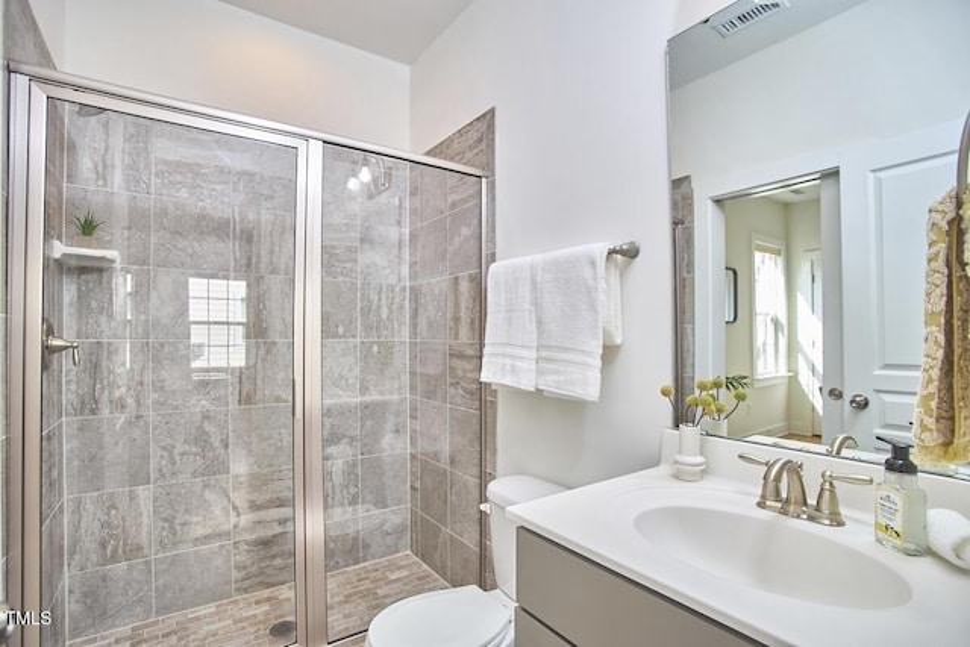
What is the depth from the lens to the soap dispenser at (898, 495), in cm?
71.5
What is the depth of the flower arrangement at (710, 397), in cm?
112.9
